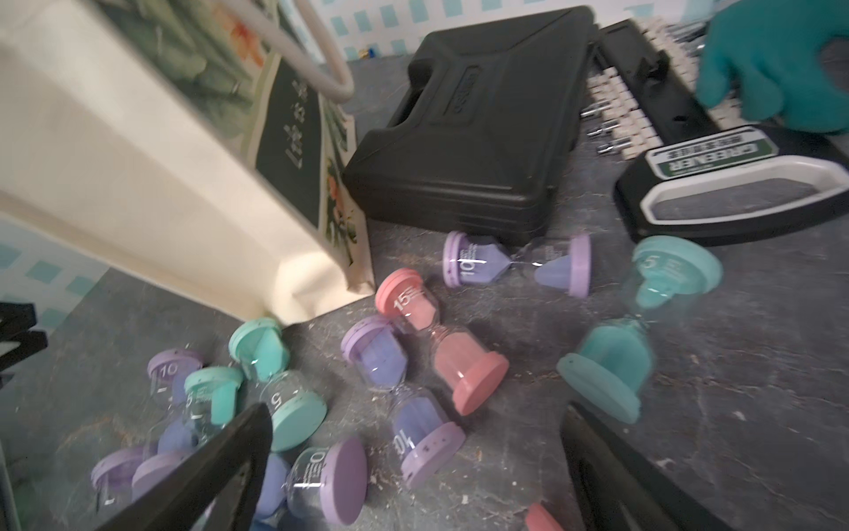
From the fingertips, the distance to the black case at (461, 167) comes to 19 centimeters.
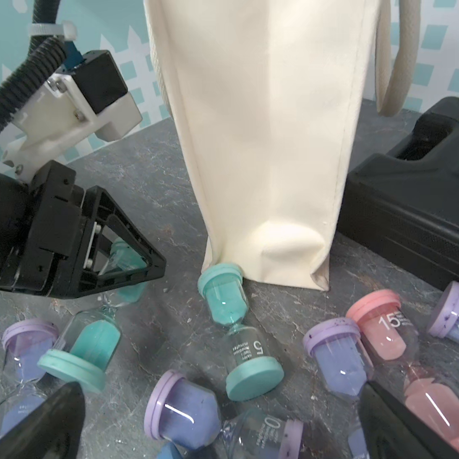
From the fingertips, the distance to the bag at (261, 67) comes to 18 centimeters.
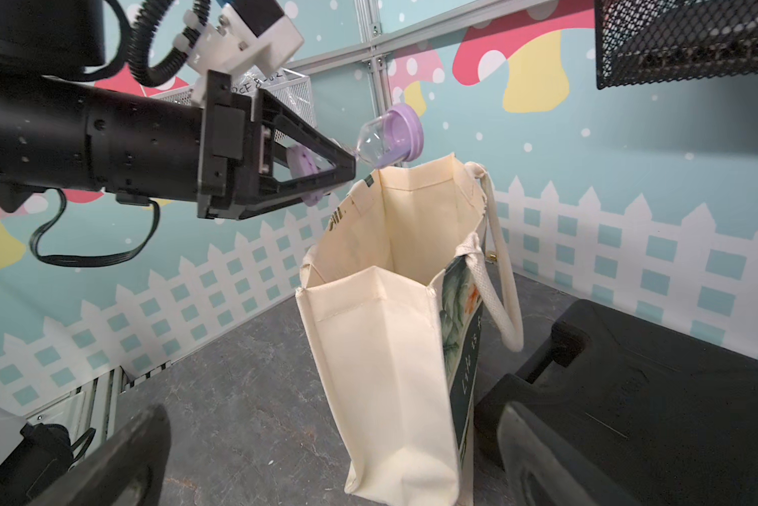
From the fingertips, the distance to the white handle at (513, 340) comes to 28 centimeters.
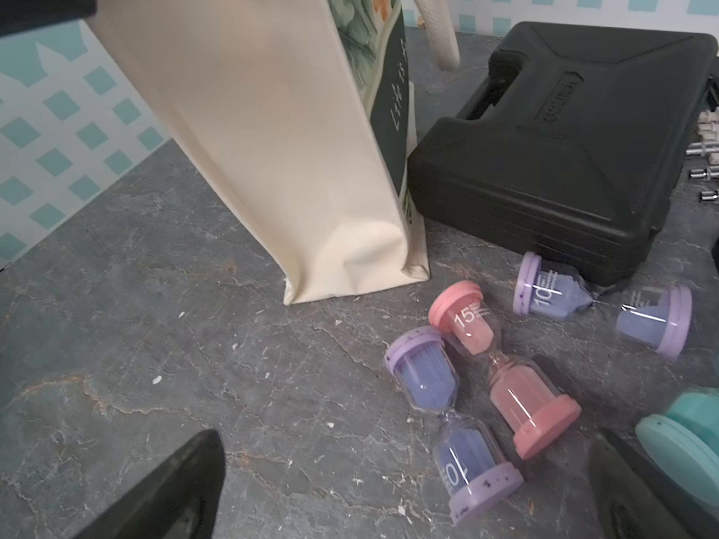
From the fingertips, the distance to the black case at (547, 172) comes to 23 centimeters.
